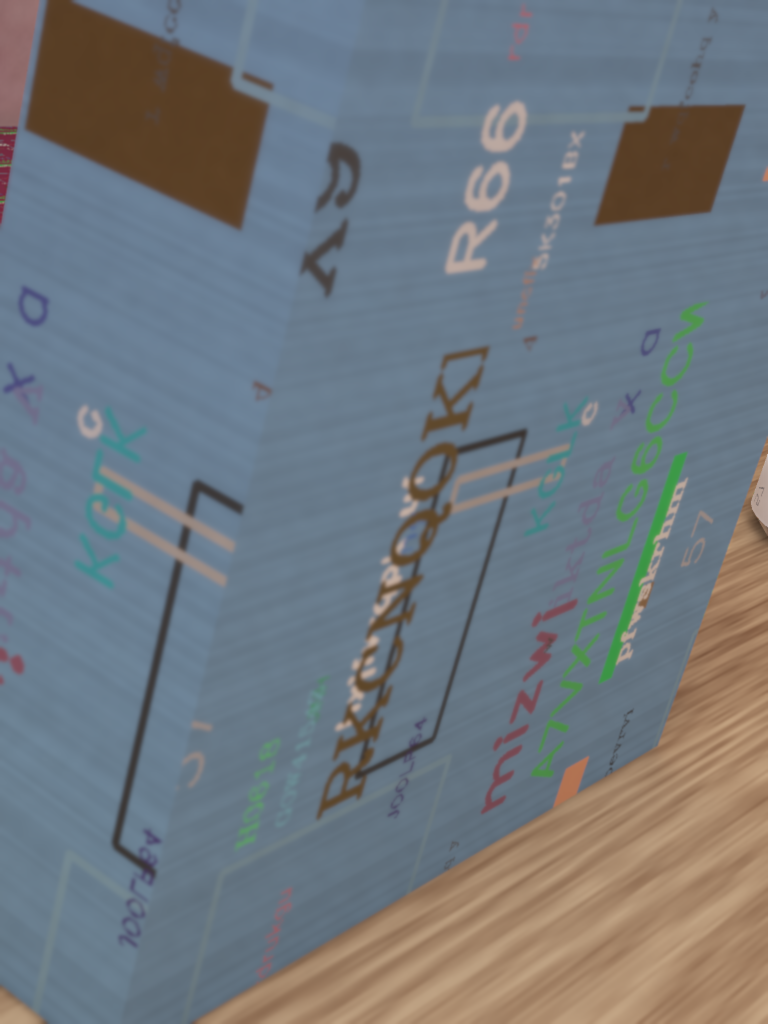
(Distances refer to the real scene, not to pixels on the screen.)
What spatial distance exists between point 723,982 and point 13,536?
0.567 ft

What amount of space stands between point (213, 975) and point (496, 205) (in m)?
0.138

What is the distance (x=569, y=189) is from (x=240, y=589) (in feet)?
0.280

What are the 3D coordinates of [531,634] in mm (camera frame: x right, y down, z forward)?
(29, 24, 361)

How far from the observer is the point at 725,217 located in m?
0.349

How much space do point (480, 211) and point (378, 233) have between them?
2.5 centimetres

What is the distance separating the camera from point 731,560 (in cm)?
57.5

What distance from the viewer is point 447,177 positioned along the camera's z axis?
26.6 centimetres

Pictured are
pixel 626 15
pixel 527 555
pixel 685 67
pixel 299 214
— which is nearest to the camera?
pixel 299 214

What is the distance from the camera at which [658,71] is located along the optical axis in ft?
0.995

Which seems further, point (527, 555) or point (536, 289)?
point (527, 555)

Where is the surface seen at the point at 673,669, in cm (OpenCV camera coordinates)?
(6.8, 3.7, 43.5)

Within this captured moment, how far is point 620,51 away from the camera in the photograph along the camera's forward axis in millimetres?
290

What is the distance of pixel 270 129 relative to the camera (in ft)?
0.808

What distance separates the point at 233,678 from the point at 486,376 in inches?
2.58

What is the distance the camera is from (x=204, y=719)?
27.7 cm

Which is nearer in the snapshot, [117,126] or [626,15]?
[117,126]

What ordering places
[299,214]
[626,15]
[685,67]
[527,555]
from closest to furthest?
[299,214], [626,15], [685,67], [527,555]

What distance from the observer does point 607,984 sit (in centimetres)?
35.8

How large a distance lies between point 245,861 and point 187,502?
7.2cm

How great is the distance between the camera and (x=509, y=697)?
1.198 feet

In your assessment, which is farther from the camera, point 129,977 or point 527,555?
point 527,555

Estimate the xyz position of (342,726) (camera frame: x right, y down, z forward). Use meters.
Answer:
(-0.007, 0.036, 0.314)
